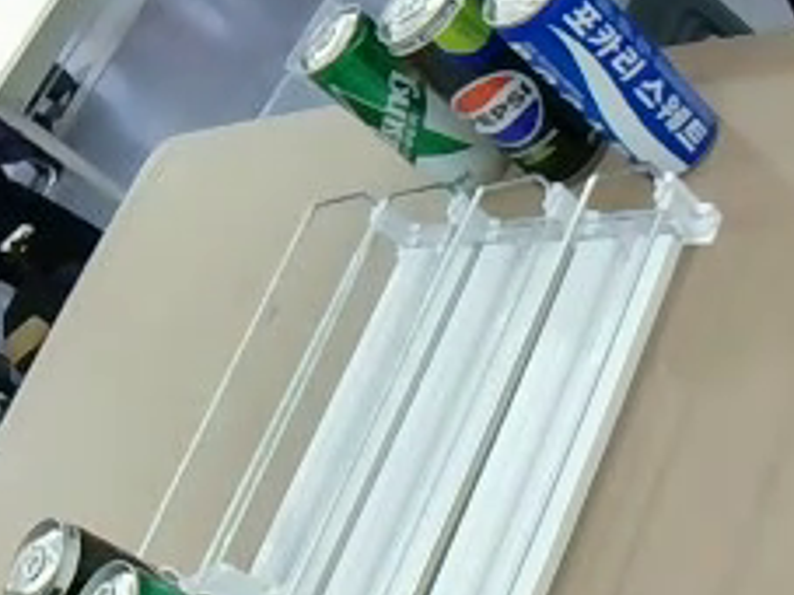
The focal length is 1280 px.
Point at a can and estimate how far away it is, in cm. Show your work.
Position in the image: (554, 8)
Opposite edges: (568, 101), (638, 27)
Size in pixels = sqrt((638 - 568)^2 + (101 - 27)^2) = 102 px
Actual size ≈ 5.0 cm
Distance from the camera = focal length * actual size / size in pixels = 1280 * 5.0 / 102 = 62.7 cm
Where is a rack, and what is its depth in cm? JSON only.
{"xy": [414, 481], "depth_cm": 66.2}
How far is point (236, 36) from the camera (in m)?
3.65
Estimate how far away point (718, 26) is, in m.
1.62
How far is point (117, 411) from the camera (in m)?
0.98
